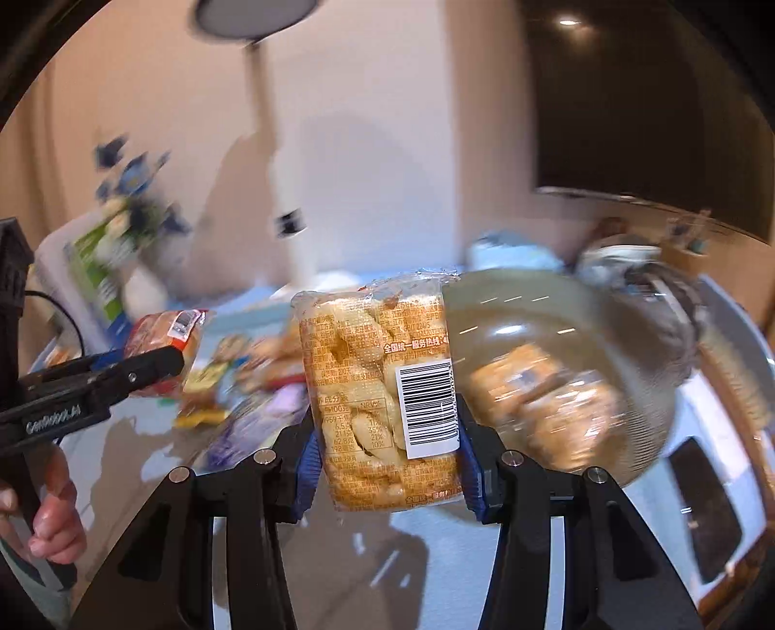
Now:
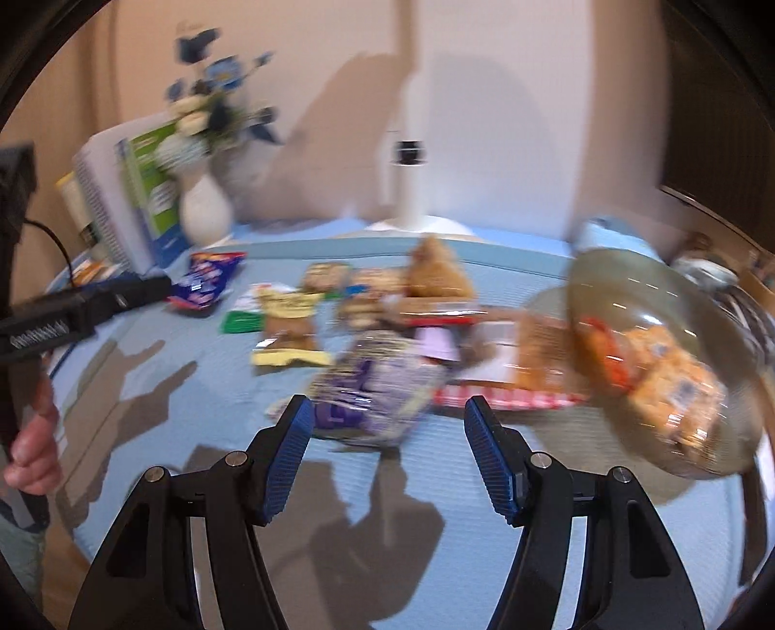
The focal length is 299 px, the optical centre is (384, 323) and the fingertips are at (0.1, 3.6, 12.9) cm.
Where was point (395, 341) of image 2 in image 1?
[255, 403]
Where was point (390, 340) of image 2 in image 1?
[252, 402]
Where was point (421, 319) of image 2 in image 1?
[277, 381]
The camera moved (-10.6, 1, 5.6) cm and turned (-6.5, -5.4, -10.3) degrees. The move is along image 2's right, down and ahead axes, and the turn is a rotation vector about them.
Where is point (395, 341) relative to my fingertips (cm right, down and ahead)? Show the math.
In image 1: (255, 403)
Lens distortion: too large to triangulate
Estimated depth ≈ 20.3 cm
Right of the camera = (x − centre x) × depth ÷ focal length = (395 − 384) × 20.3 ÷ 299 = 0.7 cm
Down from the camera = (y − centre y) × depth ÷ focal length = (341 − 323) × 20.3 ÷ 299 = 1.2 cm
From the fingertips = (right, down, depth) − fingertips = (0.7, 1.2, 20.3) − (0.1, 3.6, 12.9) = (0.6, -2.4, 7.4) cm
Would the fingertips close on that exact spot? no
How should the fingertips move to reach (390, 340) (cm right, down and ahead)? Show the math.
In image 1: (252, 402)
Lens distortion: too large to triangulate
Estimated depth ≈ 20.3 cm
Right of the camera = (x − centre x) × depth ÷ focal length = (390 − 384) × 20.3 ÷ 299 = 0.4 cm
Down from the camera = (y − centre y) × depth ÷ focal length = (340 − 323) × 20.3 ÷ 299 = 1.2 cm
From the fingertips = (right, down, depth) − fingertips = (0.4, 1.2, 20.3) − (0.1, 3.6, 12.9) = (0.3, -2.4, 7.4) cm
Would the fingertips close on that exact spot? no
